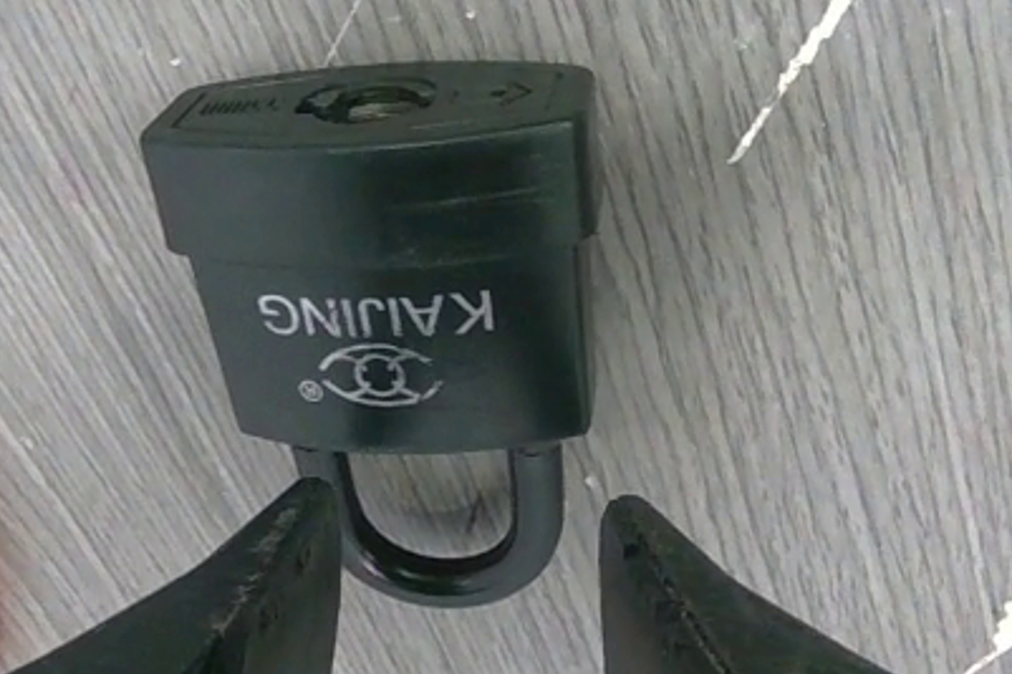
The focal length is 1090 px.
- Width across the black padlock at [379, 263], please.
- 5.1 centimetres
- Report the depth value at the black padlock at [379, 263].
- 13.4 centimetres
